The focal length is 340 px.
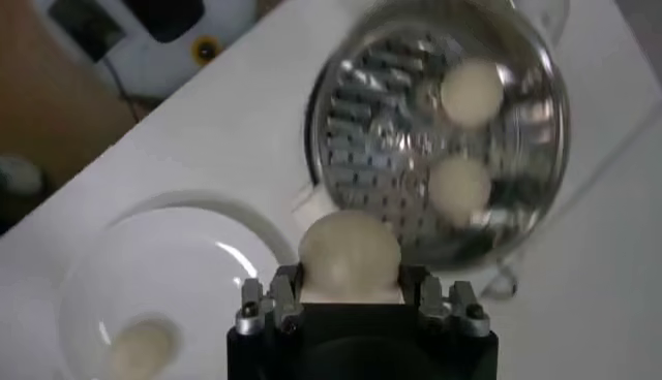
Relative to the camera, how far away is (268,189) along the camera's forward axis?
1.716ft

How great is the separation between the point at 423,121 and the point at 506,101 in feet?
0.374

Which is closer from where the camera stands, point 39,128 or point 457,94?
point 457,94

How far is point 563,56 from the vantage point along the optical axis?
0.616m

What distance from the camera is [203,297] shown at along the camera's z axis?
1.683 feet

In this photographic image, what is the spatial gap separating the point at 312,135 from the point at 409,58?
0.537 feet

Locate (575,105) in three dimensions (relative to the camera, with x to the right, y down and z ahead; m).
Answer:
(0.453, -0.161, 0.631)

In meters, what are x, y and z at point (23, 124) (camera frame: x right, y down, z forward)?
(-1.005, -0.217, 1.084)

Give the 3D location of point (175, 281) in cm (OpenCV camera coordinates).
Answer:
(-23.8, 13.4, 50.2)

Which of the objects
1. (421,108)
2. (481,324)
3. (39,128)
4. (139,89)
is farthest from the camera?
(39,128)

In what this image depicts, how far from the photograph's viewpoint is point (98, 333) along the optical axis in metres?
0.479

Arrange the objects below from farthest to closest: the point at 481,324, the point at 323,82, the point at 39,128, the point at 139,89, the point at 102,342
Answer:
the point at 39,128
the point at 139,89
the point at 102,342
the point at 323,82
the point at 481,324

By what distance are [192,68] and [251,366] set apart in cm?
99.7

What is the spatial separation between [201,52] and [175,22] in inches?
3.71

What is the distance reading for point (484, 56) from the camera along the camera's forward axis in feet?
1.378

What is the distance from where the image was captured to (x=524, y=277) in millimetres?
630

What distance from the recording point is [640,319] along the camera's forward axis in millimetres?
698

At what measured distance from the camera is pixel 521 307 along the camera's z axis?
63.4cm

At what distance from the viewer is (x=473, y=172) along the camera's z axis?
388mm

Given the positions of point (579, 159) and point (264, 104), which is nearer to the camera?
point (264, 104)

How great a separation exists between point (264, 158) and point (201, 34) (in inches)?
25.09

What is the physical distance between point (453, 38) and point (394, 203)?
0.216 m

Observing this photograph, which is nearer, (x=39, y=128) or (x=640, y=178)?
(x=640, y=178)
